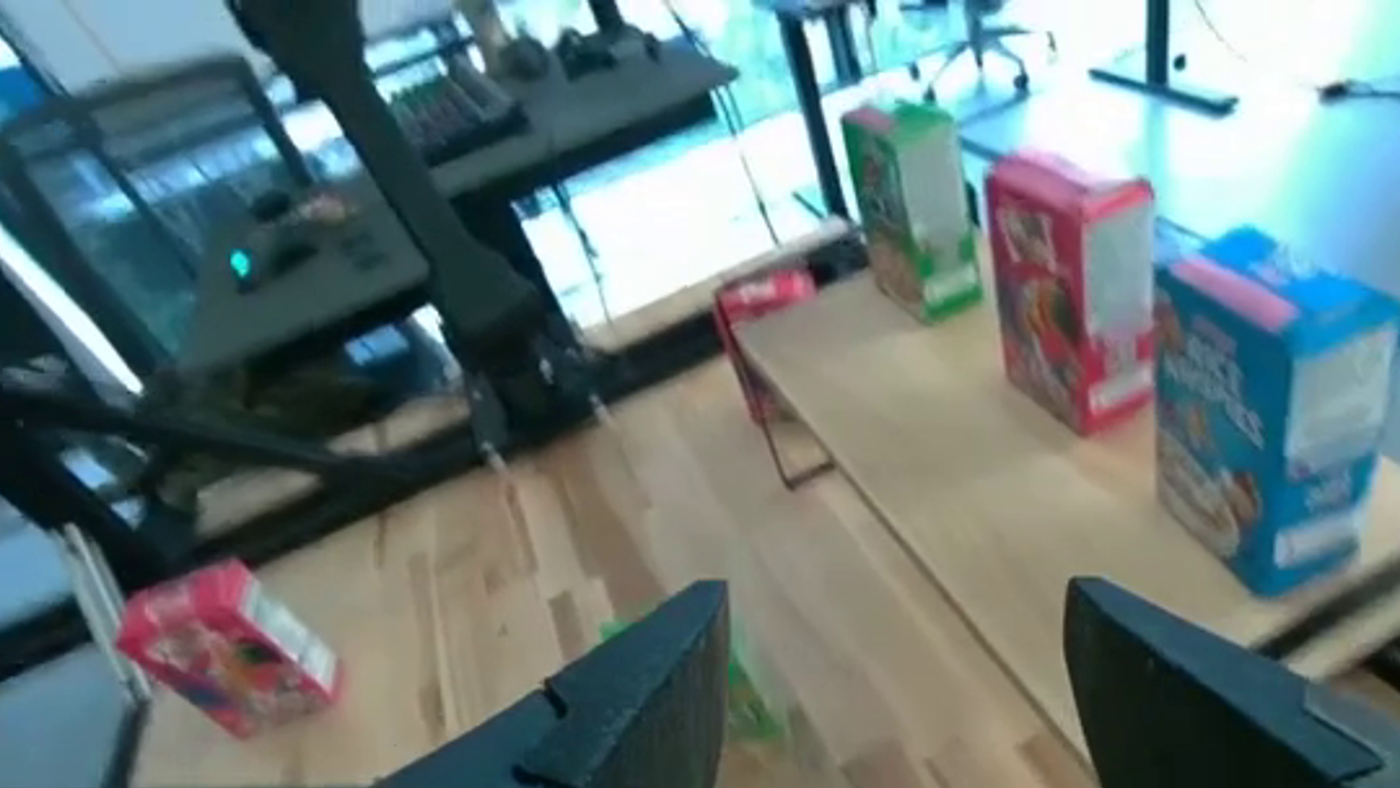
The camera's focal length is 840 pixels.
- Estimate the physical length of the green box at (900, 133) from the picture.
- 12.9 centimetres
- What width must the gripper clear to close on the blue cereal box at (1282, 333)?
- 7.8 centimetres
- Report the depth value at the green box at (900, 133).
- 45.7 centimetres
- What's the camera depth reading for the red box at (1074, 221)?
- 34.7 centimetres
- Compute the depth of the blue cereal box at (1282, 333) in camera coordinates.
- 25.4 centimetres
